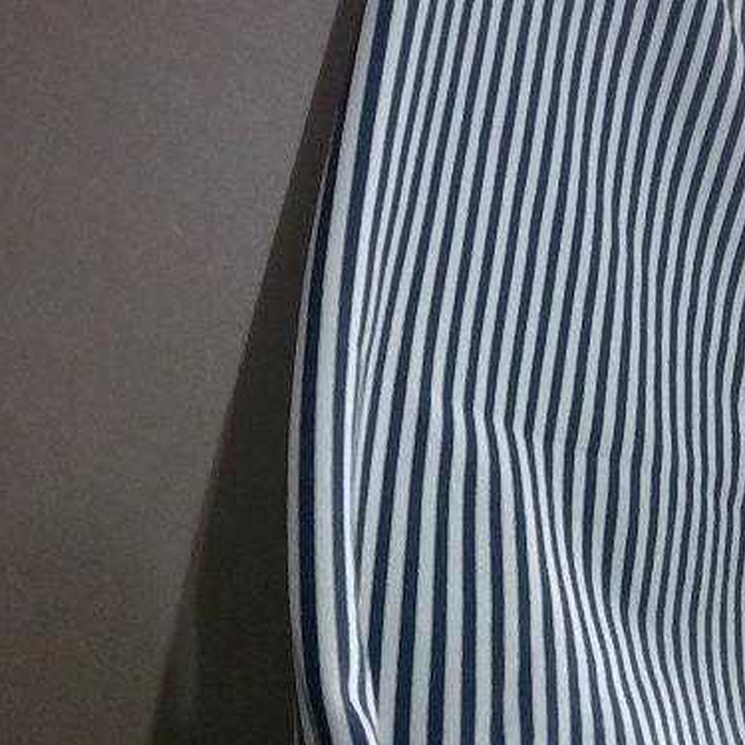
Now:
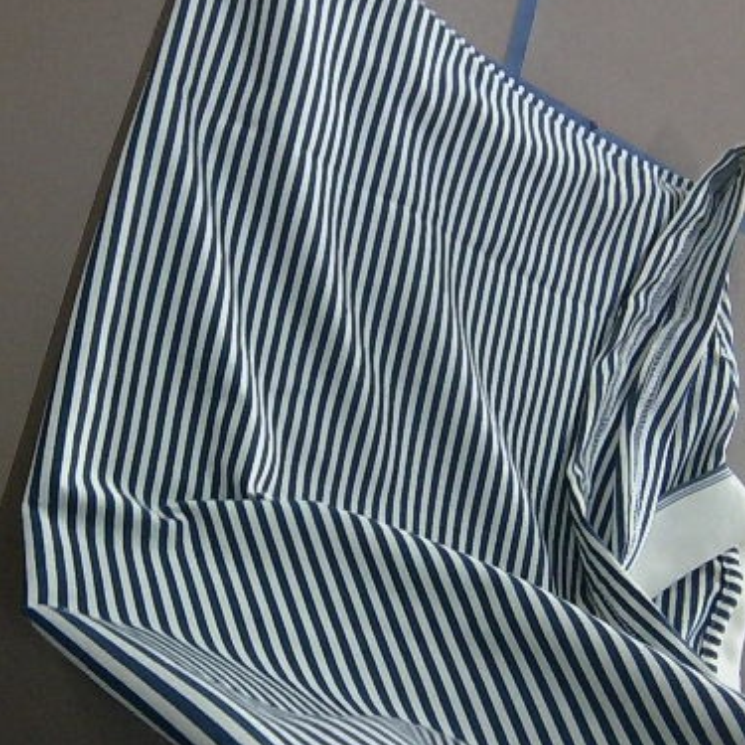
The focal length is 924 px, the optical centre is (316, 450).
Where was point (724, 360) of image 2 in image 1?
out of view
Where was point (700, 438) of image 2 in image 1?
out of view
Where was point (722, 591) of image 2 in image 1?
out of view
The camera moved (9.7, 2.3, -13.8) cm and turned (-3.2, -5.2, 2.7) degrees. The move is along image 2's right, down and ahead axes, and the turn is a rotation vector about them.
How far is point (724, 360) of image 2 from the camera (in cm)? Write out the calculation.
In image 1: out of view, so can't triangulate
Depth by eye ≈ 44.1 cm
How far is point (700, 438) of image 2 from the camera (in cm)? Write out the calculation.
In image 1: out of view, so can't triangulate
Depth by eye ≈ 43.1 cm
